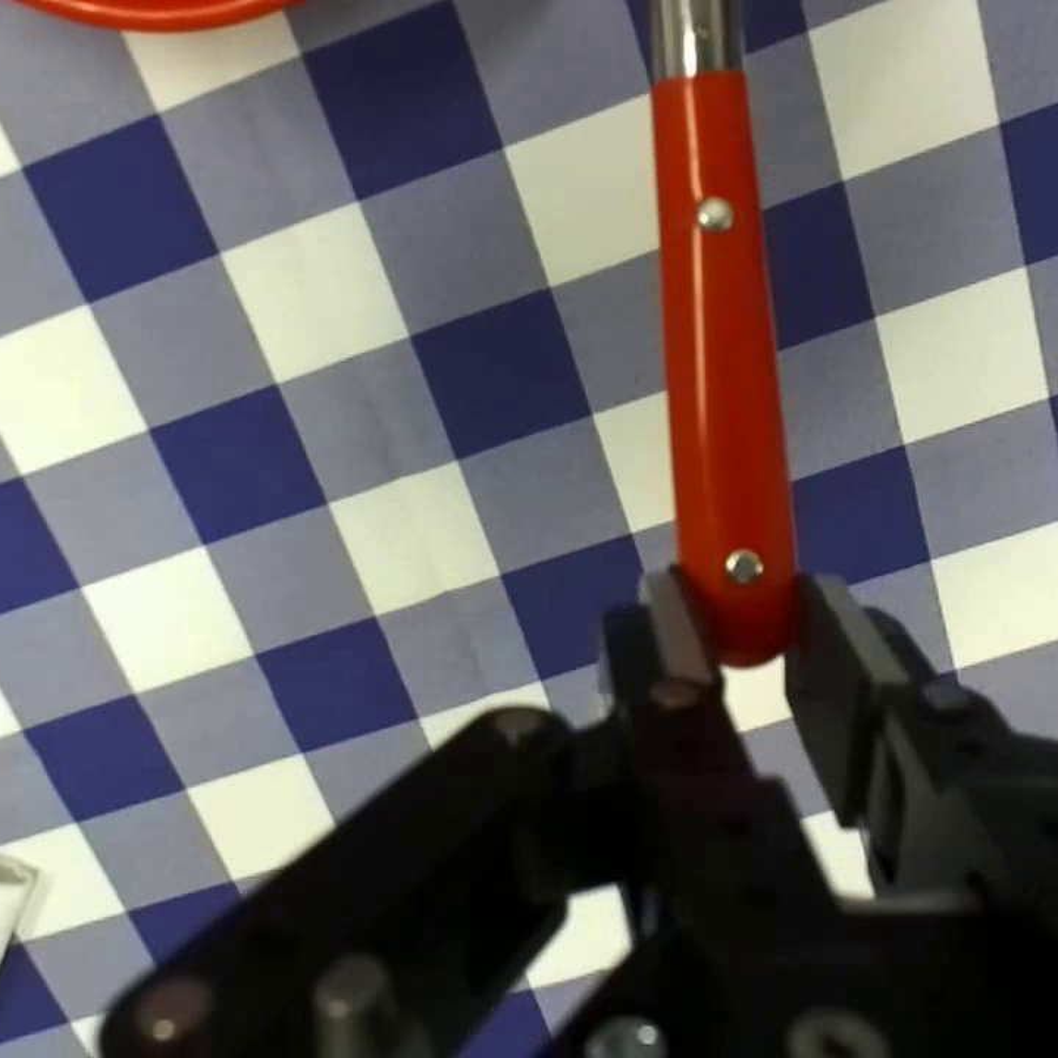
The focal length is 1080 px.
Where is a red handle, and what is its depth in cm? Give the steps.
Location: (719, 369)
Edge pixels: (703, 72), (744, 664)
Apparent span = sqrt((744 - 703)^2 + (664 - 72)^2) = 593 px
Actual span ≈ 9.0 cm
Depth = focal length * actual span / apparent span = 1080 * 9.0 / 593 = 16.4 cm
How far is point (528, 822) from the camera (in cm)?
10.7
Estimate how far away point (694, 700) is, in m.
0.13
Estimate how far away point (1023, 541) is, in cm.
33.9
